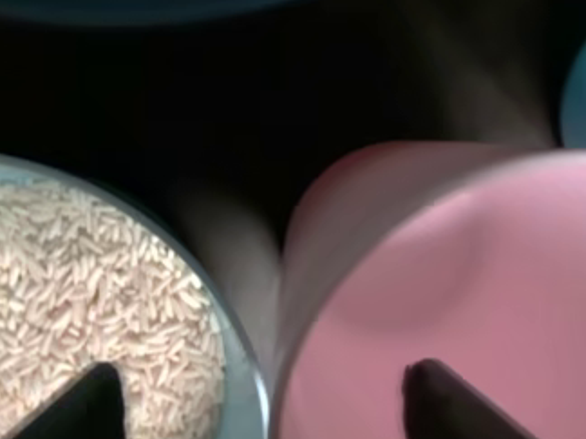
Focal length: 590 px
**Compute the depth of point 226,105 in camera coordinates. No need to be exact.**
145mm

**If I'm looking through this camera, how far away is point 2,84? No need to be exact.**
138mm

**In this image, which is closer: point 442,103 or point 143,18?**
point 143,18

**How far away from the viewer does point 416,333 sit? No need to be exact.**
160mm

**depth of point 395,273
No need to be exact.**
159mm

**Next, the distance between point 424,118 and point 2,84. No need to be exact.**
105mm

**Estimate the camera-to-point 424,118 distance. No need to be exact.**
150mm

